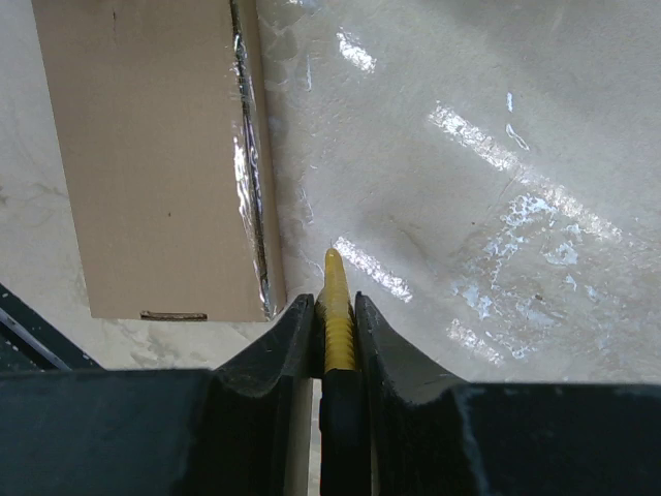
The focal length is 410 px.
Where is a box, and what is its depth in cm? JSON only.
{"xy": [157, 85], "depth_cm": 22.6}
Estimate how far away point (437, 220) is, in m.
0.236
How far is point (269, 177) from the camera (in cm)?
24.8
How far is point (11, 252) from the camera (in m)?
0.323
